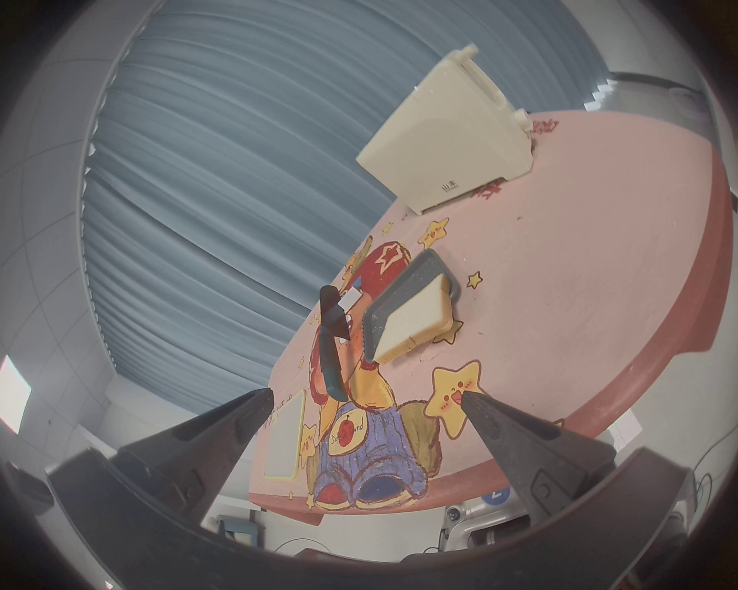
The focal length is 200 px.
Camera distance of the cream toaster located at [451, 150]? 204mm
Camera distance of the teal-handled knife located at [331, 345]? 290mm
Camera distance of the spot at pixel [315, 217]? 986mm
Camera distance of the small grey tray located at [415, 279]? 271mm
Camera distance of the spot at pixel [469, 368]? 151mm
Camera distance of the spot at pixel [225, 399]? 1957mm
